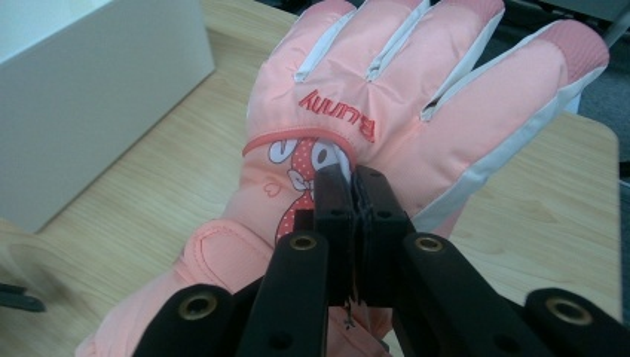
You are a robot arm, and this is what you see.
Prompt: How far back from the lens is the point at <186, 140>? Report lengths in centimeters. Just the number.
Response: 37.5

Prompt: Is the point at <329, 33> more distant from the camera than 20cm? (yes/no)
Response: no

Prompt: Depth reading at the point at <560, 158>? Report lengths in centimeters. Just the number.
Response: 39.0

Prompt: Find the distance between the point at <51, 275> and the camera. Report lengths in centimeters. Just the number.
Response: 28.5

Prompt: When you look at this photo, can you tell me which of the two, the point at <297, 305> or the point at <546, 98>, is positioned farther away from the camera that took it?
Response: point at <546, 98>

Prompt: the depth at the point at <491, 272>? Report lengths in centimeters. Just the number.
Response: 30.8

